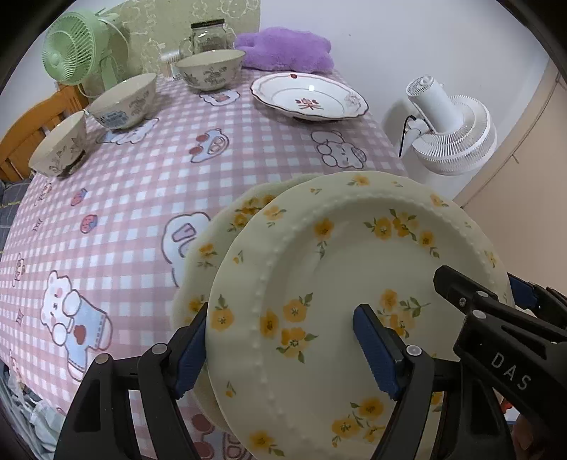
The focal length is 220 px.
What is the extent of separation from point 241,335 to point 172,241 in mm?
121

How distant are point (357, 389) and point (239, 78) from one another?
0.50 metres

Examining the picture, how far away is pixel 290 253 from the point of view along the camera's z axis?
11.1 cm

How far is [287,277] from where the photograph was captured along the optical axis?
11.2 centimetres

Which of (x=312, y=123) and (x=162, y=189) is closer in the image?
(x=162, y=189)

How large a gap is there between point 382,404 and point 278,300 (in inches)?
3.62

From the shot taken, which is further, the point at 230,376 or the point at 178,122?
the point at 178,122

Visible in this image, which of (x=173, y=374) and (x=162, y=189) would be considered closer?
(x=173, y=374)

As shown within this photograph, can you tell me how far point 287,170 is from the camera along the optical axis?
21.5cm

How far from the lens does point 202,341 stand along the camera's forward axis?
0.283 feet

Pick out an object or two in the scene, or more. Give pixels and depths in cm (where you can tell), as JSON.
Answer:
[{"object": "green desk fan", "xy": [71, 50]}, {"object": "purple plush cushion", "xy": [287, 48]}, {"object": "pink checked tablecloth", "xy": [142, 198], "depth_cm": 18.6}, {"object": "glass jar", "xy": [208, 35]}, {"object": "red flower", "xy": [308, 97], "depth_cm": 29.2}, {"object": "wooden chair", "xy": [32, 124]}]

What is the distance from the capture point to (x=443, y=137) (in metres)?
0.40

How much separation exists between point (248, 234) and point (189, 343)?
60 millimetres

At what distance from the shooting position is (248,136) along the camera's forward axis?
23.8 cm

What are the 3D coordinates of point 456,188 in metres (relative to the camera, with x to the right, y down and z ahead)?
(0.887, -0.304, 0.844)

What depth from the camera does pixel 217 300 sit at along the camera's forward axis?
0.308ft

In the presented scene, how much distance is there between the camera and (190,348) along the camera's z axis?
0.07 m

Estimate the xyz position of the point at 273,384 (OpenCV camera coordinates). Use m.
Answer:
(-0.006, 0.061, 0.084)
